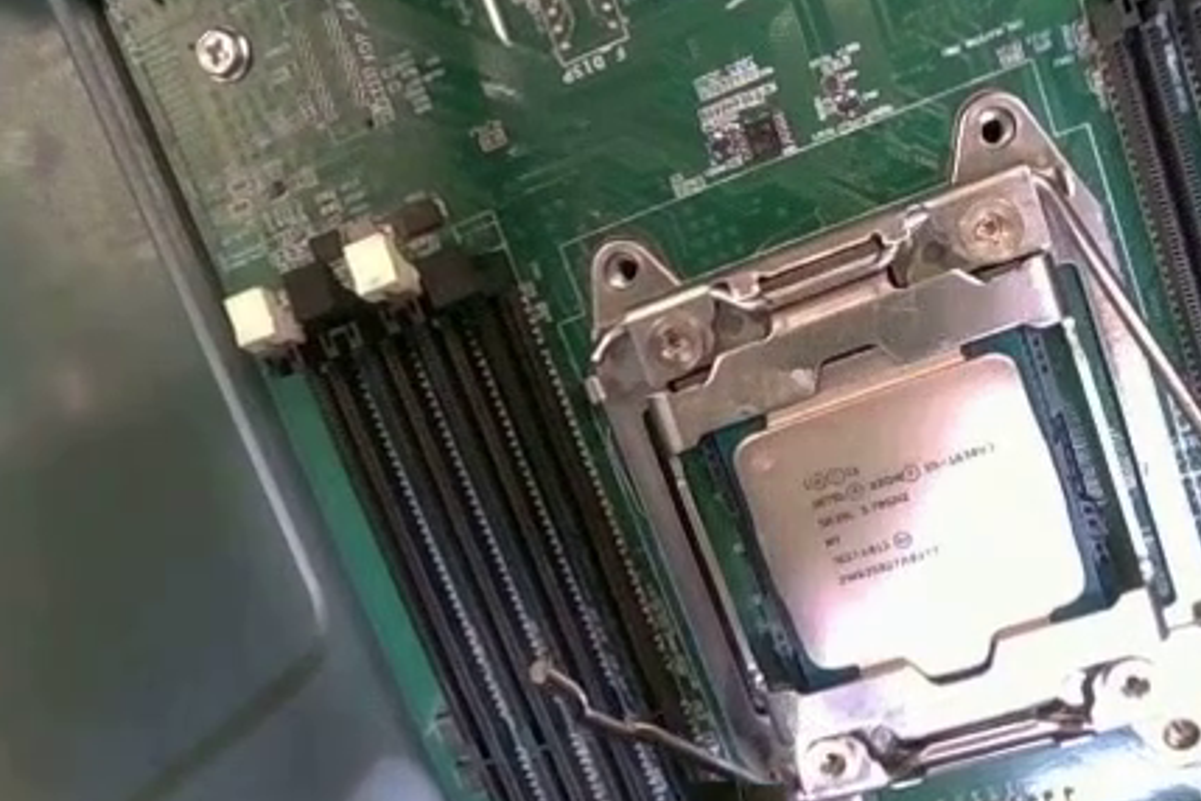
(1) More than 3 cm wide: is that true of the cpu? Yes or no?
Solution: Yes.
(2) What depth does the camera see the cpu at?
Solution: From the viewpoint of this photo, the cpu is 15.9 cm away.
